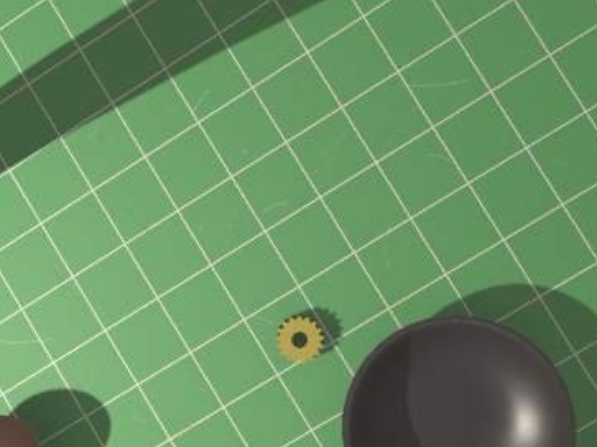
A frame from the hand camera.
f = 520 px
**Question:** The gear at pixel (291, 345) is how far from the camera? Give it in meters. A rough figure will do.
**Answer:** Roughly 0.39 meters from the viewpoint.

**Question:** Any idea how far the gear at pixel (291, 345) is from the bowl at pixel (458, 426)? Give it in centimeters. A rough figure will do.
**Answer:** Around 14 centimeters, point to point.

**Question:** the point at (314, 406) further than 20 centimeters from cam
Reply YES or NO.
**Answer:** YES

